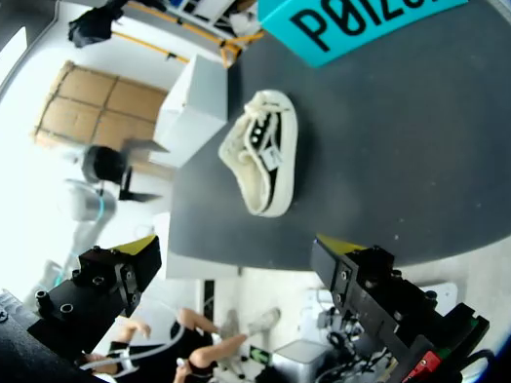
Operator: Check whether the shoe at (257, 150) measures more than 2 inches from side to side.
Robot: yes
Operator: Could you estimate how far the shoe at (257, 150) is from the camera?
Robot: 13.0 inches
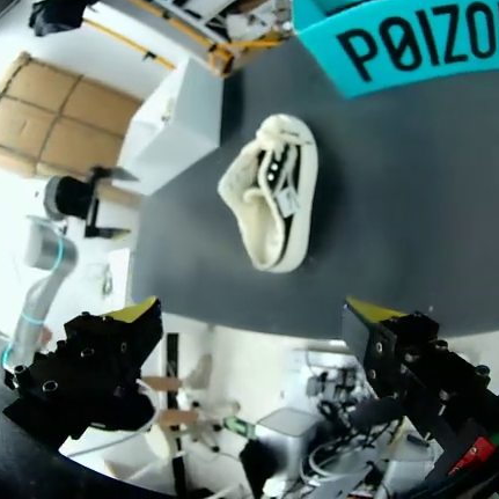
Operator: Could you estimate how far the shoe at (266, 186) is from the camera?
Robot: 11.9 inches
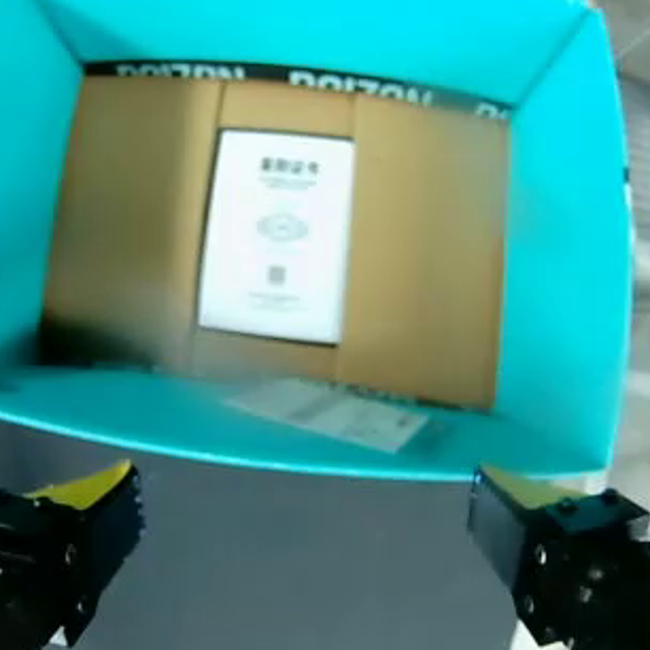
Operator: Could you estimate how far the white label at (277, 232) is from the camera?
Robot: 13.5 inches
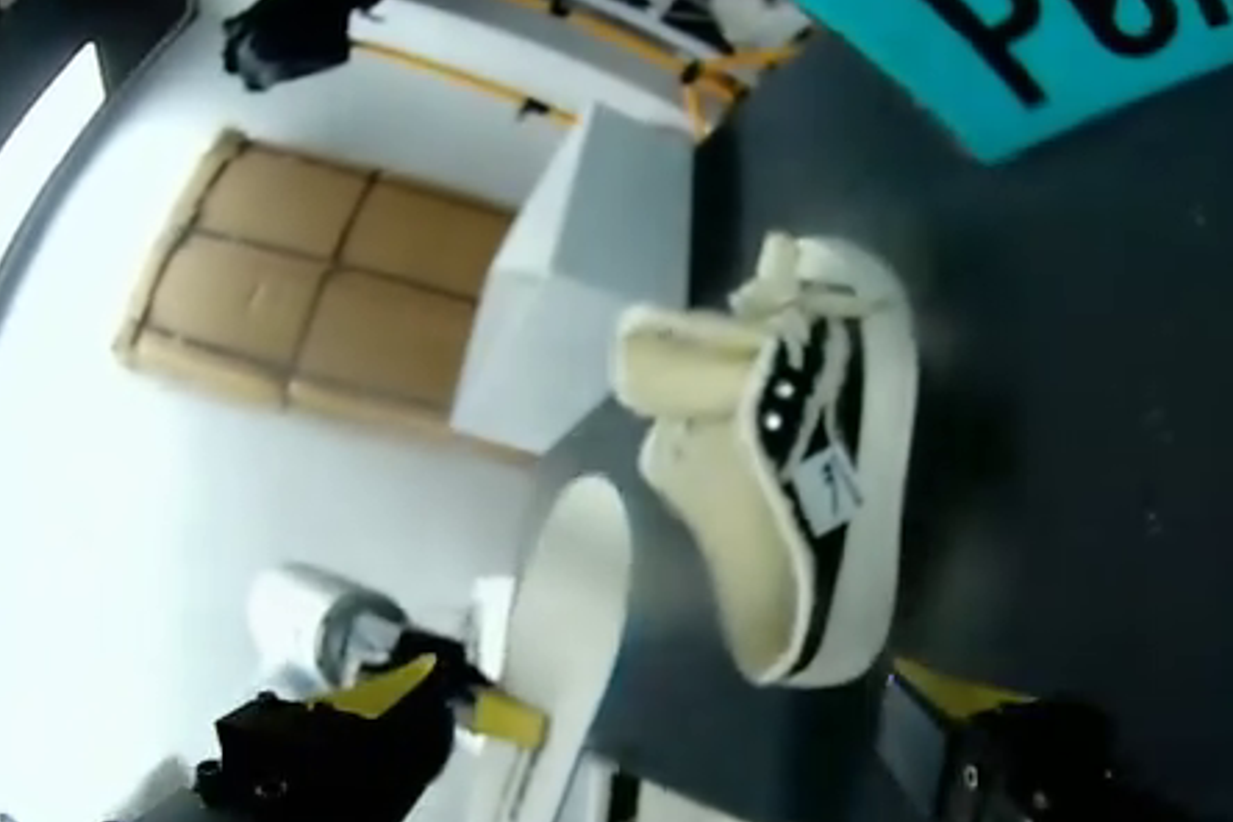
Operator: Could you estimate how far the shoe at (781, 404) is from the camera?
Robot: 10.1 inches
